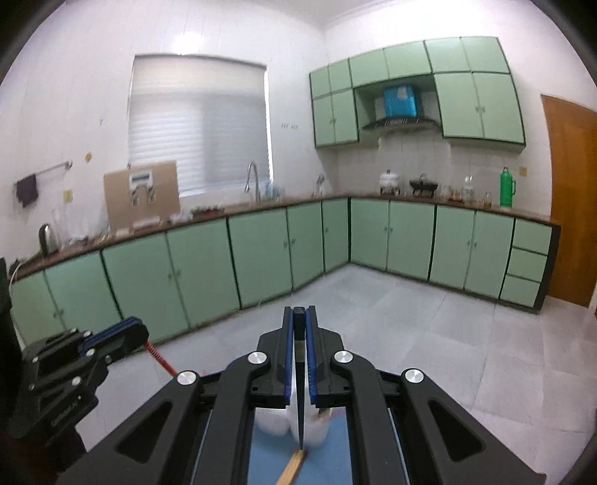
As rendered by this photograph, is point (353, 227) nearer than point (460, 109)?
No

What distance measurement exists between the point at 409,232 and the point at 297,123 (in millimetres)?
1733

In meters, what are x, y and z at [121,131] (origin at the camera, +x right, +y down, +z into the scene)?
(-1.386, -0.953, 1.189)

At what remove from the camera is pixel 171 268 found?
1.28 meters

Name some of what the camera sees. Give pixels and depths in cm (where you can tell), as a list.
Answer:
- red chopstick (161, 360)
- black chopstick (299, 395)
- white holder (276, 424): 33.3 cm

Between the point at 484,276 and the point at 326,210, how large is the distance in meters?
1.59

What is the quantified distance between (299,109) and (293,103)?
11.2cm

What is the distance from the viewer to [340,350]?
0.270 feet

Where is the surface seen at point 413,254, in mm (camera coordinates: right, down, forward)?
(1079, 13, 1958)

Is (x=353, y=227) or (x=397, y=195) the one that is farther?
(x=353, y=227)

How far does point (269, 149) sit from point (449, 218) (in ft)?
6.06

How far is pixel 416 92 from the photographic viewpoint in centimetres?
173.0

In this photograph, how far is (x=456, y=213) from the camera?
1545 mm

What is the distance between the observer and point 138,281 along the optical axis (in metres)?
1.14

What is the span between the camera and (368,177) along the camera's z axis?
8.741 ft

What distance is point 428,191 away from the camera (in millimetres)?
1919

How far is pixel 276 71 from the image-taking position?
6.537 feet
